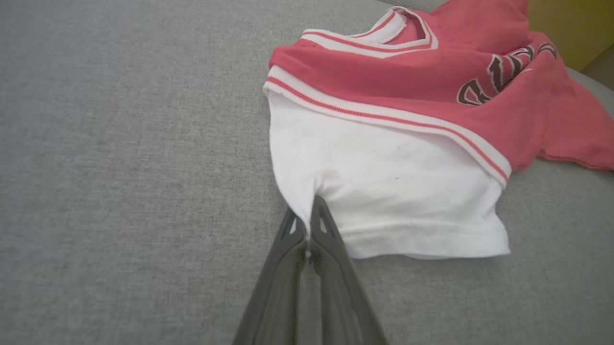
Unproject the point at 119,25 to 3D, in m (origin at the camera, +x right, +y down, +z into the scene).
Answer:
(-0.130, -0.109, 0.154)

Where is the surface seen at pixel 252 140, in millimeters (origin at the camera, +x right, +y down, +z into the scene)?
(-30, -23, 128)

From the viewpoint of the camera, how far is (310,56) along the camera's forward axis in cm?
13.9

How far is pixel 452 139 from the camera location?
13.9 centimetres

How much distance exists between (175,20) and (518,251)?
27.8 cm

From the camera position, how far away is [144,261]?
9.2cm

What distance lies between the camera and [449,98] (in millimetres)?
164

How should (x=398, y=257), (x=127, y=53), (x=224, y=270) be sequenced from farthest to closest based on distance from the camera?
(x=127, y=53) > (x=398, y=257) > (x=224, y=270)

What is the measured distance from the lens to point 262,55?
0.545ft

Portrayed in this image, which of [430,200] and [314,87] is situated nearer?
[430,200]

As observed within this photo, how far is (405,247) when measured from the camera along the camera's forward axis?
11.5 cm

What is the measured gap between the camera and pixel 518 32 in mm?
184

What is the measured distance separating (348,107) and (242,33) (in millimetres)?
106

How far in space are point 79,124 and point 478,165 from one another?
21.5 cm

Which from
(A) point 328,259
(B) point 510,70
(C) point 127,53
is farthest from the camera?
(B) point 510,70

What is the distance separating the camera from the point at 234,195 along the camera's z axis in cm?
11.2

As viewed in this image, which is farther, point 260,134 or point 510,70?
point 510,70

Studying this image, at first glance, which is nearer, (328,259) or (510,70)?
(328,259)

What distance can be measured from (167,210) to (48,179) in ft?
0.17

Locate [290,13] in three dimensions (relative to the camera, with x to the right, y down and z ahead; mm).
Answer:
(-15, -157, 212)

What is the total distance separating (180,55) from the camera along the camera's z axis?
0.488 ft

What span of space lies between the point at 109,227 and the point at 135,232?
0.034ft

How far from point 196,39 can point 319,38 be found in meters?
0.09
